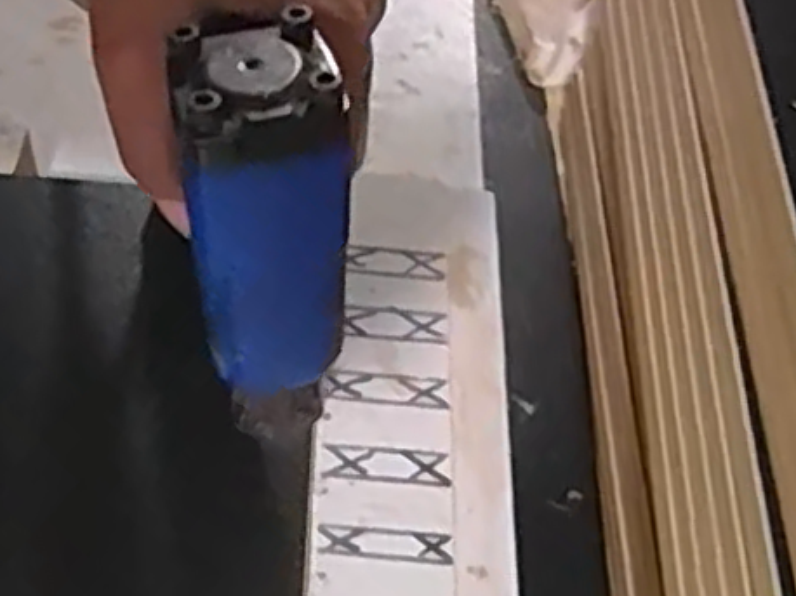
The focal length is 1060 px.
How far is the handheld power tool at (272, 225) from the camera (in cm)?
29.6
